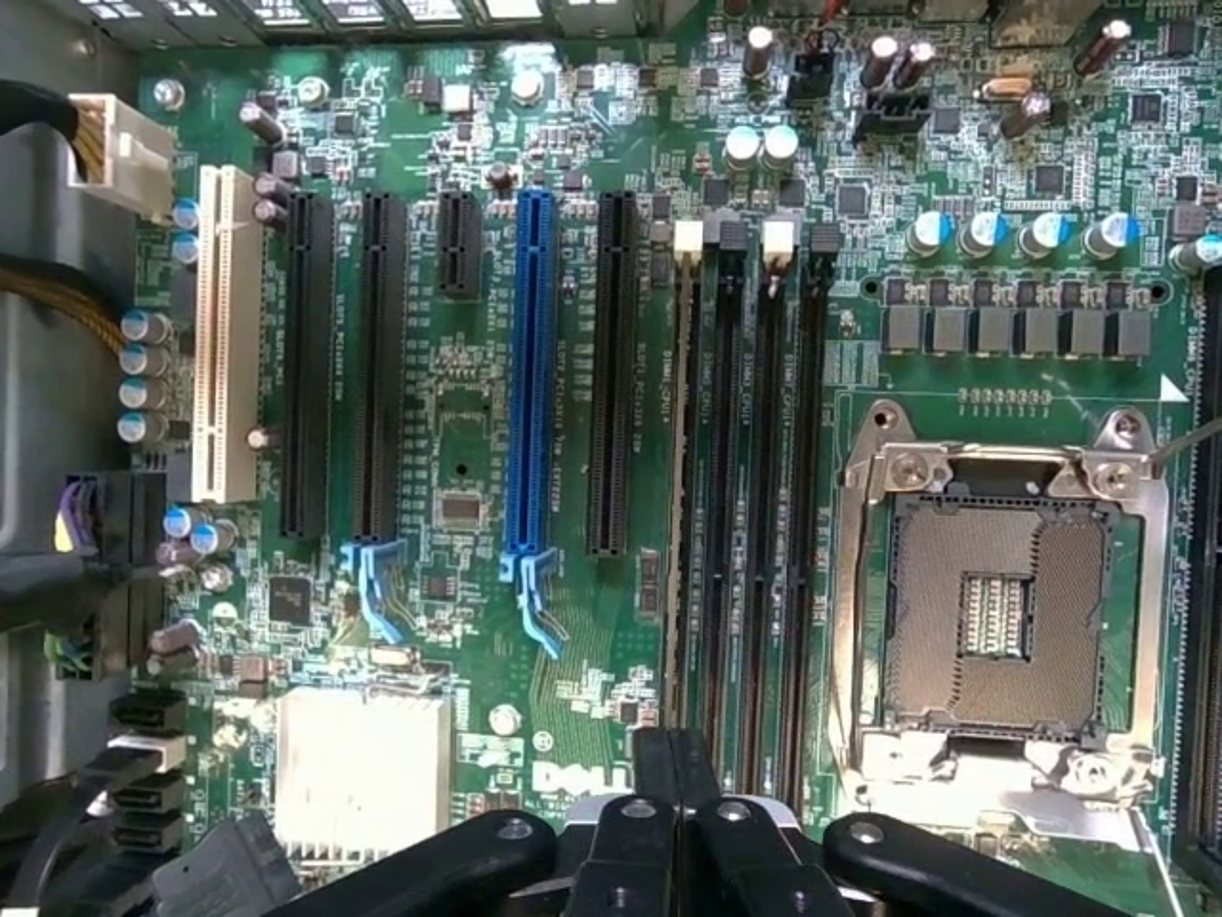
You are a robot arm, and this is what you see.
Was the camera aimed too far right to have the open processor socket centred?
no
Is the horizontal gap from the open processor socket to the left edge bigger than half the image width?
yes
